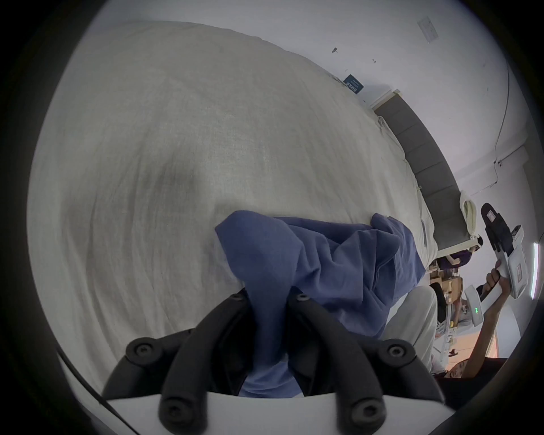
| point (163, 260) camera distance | 8.8 centimetres |
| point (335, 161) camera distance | 24.2 centimetres |
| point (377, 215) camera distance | 24.9 centimetres |
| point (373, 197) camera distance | 29.3 centimetres |
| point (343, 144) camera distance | 29.0 centimetres |
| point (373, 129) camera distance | 56.0 centimetres |
